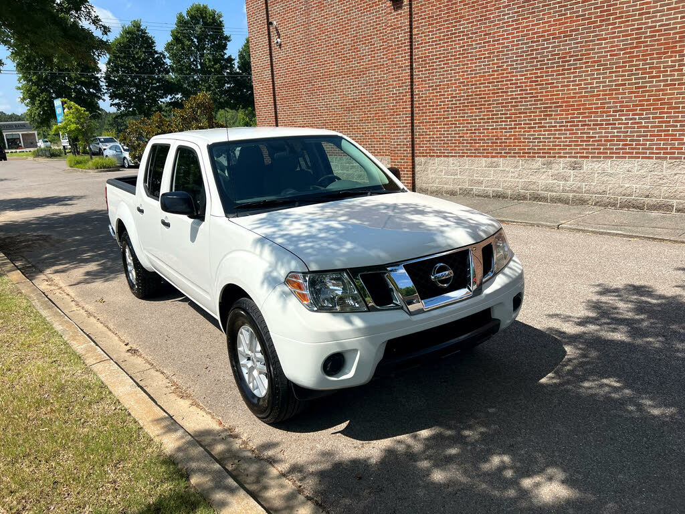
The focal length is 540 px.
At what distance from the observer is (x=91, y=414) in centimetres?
368

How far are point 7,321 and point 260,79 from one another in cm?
1457

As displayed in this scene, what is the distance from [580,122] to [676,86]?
1643 mm

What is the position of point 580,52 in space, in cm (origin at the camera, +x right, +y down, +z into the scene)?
(437, -374, 988)

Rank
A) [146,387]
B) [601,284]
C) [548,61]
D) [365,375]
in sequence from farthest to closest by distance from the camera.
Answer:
1. [548,61]
2. [601,284]
3. [146,387]
4. [365,375]

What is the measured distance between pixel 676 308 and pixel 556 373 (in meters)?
1.94

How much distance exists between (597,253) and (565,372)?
12.1 feet

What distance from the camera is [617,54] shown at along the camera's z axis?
9.42 meters

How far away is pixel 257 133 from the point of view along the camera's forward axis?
187 inches

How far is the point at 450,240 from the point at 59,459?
8.85 feet

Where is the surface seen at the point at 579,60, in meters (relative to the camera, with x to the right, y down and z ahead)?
(4.37, -3.62, 9.93)

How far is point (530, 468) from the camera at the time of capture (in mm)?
2984

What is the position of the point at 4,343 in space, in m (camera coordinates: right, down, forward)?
(-3.14, 0.80, 5.01)

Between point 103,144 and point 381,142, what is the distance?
30774mm

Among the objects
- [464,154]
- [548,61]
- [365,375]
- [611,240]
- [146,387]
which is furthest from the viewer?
[464,154]

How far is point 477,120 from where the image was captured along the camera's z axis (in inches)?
468

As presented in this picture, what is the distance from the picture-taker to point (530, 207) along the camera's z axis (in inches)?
422

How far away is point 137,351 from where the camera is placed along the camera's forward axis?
498 cm

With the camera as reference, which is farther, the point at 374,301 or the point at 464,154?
the point at 464,154

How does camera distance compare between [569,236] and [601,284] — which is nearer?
[601,284]

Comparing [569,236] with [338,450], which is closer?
[338,450]

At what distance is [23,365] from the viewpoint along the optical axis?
4.51 meters

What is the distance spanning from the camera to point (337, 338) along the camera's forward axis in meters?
2.97
